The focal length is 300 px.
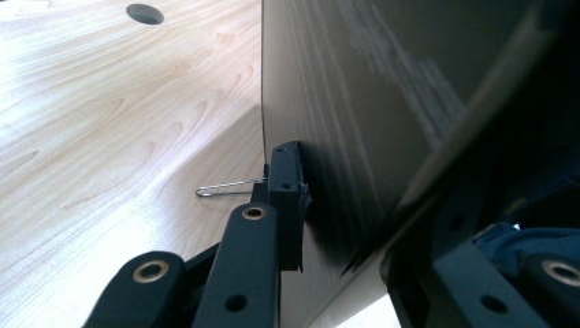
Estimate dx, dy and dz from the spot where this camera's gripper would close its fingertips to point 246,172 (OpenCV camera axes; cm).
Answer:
(-5.8, 0.8, 22.3)

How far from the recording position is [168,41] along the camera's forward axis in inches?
16.18

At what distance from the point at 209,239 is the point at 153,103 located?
0.174m

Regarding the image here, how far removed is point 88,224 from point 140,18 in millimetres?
313

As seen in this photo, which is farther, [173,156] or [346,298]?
[173,156]

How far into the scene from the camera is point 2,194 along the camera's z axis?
23.0cm

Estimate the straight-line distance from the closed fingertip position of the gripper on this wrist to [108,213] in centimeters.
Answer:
22.1

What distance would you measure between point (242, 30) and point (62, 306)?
17.48 inches

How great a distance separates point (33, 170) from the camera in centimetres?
24.9

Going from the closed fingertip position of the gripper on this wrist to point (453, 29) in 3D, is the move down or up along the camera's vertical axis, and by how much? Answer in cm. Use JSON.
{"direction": "up", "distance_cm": 1.9}

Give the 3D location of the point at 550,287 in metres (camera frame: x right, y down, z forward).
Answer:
(0.049, 0.023, 0.055)

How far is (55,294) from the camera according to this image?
0.684 ft

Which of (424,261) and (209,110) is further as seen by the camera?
(209,110)

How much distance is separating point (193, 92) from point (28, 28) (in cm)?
18.8

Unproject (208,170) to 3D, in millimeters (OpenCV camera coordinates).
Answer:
(-87, 6, 317)

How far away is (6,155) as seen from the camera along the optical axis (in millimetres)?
248

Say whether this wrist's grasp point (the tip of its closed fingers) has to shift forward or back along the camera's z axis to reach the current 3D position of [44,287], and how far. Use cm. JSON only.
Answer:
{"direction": "forward", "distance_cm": 9.7}

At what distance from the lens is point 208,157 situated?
326mm

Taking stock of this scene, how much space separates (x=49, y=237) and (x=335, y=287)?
0.248 m

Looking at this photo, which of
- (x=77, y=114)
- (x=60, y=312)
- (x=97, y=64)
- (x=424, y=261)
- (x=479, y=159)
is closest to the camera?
(x=479, y=159)

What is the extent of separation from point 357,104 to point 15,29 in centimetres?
42.9

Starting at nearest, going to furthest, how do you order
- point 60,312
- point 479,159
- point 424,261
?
1. point 479,159
2. point 424,261
3. point 60,312

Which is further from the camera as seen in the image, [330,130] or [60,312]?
[60,312]

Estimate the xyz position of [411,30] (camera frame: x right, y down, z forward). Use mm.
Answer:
(19, -21, 47)

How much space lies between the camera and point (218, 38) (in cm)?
45.8

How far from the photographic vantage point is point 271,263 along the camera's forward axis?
6.1 centimetres

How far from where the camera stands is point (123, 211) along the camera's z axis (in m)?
0.259
